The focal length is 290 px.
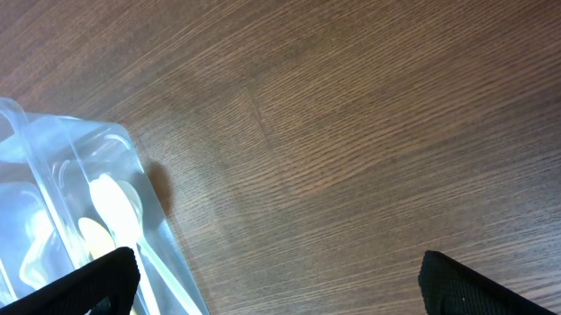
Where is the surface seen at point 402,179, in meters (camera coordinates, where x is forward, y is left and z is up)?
(0.214, -0.090, -0.016)

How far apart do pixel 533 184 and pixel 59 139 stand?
1.248 feet

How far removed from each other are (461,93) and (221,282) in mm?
243

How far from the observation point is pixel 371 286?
0.226 m

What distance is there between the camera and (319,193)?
231 millimetres

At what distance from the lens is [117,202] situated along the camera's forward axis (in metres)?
0.250

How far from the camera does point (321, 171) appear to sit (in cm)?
22.9

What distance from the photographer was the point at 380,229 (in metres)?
0.221

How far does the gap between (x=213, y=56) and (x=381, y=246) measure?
20.3 cm

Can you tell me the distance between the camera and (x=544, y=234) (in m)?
0.195

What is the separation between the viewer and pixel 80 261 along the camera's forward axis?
0.286 metres

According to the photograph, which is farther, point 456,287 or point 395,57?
point 395,57

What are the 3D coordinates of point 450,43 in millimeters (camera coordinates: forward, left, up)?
(199, -117, 78)

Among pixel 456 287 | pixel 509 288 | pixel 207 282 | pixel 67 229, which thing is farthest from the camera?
pixel 67 229

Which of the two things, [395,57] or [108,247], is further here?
[108,247]

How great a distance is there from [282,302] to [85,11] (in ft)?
1.060

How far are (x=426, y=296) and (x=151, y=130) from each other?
0.812 feet

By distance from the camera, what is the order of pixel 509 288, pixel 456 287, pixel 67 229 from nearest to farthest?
pixel 456 287 < pixel 509 288 < pixel 67 229

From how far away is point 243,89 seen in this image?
0.786ft

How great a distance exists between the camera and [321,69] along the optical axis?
223 millimetres

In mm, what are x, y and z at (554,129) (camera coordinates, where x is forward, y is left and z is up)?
(188, -177, 18)

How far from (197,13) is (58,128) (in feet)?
0.491

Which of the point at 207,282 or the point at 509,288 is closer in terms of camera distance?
the point at 509,288
